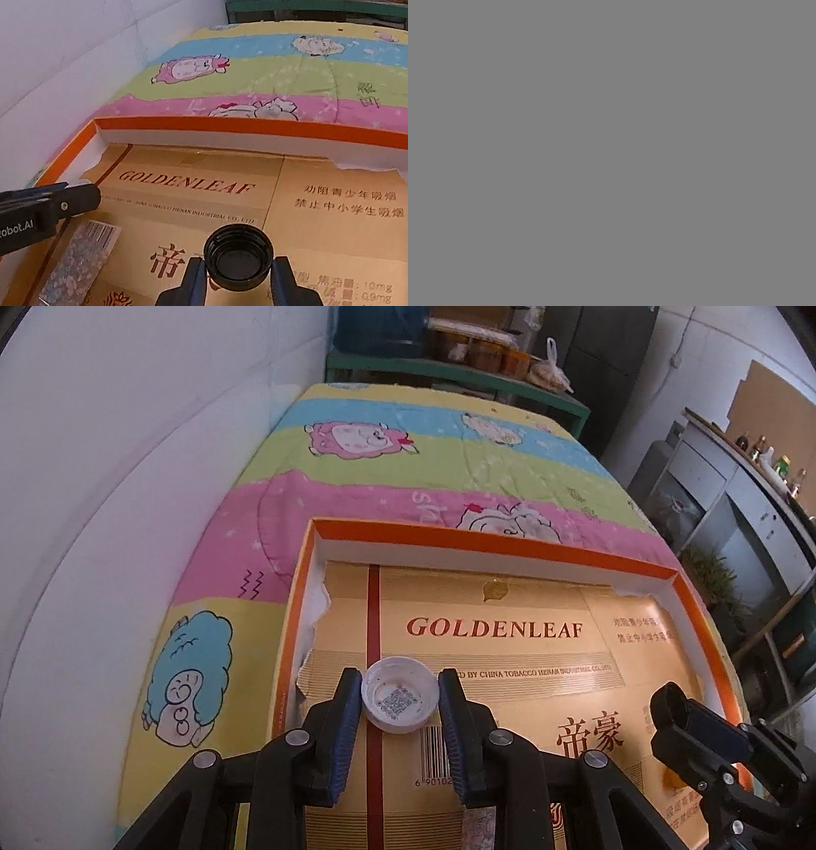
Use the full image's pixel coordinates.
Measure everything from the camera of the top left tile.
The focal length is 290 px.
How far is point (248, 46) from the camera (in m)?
0.445
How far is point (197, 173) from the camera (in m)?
0.224
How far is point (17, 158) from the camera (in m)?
0.252
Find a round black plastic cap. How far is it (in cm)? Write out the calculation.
Pixel: (240, 258)
Edges: (238, 223), (238, 292)
Apparent size = 292 − 223 = 69 px
Physical size ≈ 3.1 cm
Distance = focal length × physical size ÷ apparent size = 290 × 3.1 ÷ 69 = 13.0 cm
